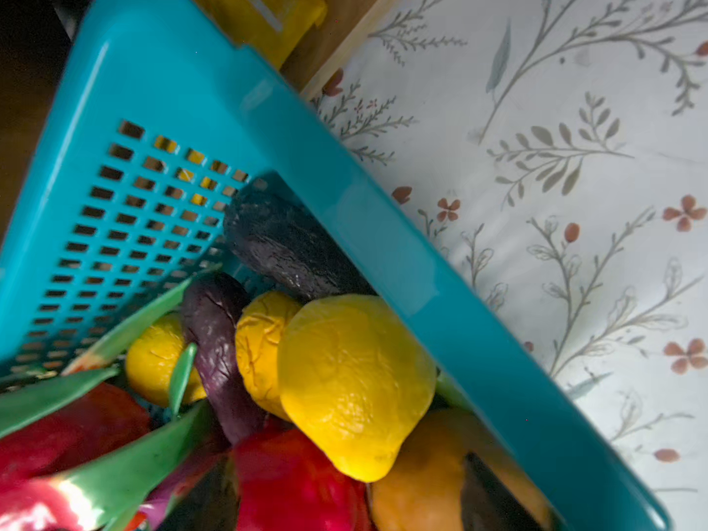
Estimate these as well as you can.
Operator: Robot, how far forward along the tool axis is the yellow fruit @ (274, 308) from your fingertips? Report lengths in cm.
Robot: About 7.6 centimeters, forward only.
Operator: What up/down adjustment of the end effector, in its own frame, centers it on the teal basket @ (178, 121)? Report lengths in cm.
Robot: Shift 8.3 centimeters up.
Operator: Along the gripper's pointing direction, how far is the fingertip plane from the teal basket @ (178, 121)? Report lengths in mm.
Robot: Looks like 94 millimeters.
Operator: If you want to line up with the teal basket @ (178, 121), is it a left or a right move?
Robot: Left, no doubt.
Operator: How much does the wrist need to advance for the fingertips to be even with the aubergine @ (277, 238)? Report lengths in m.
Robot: About 0.089 meters along the axis.
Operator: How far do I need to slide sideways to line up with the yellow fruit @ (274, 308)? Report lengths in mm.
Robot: My estimate is 35 millimeters left.
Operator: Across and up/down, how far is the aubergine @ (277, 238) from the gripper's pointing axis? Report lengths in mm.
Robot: Move the gripper 33 millimeters left and 36 millimeters up.
